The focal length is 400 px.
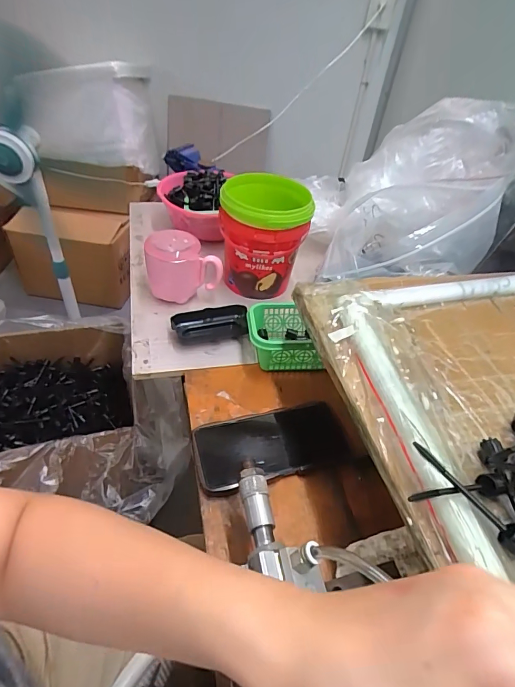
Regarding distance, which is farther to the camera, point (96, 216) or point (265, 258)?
point (96, 216)

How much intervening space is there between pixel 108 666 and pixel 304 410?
34.4cm

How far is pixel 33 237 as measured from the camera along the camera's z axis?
148.5 cm

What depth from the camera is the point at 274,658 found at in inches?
5.82

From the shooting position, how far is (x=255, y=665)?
150 mm

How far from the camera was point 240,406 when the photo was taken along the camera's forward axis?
0.476 metres

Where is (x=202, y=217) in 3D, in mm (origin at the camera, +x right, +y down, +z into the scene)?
(-93, -216, 679)

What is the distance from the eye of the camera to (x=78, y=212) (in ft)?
5.095

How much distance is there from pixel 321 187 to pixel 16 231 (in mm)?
1284

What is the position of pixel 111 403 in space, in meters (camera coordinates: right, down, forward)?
(-0.342, 0.140, 0.929)

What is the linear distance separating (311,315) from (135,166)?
4.615 ft

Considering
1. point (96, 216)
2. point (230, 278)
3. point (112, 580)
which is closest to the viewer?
point (112, 580)

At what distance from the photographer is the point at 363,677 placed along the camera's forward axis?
132mm

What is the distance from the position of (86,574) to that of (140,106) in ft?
5.432

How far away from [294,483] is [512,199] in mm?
461

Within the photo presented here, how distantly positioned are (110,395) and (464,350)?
79.1cm

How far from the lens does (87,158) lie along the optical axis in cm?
166.4

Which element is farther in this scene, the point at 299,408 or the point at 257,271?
the point at 257,271

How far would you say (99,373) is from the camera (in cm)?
97.9

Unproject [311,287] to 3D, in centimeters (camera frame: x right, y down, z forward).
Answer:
(6.0, -6.1, 43.8)

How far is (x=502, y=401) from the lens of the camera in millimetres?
340

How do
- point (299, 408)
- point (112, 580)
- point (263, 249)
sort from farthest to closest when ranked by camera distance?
point (263, 249) > point (299, 408) > point (112, 580)

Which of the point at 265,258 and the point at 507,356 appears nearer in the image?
the point at 507,356
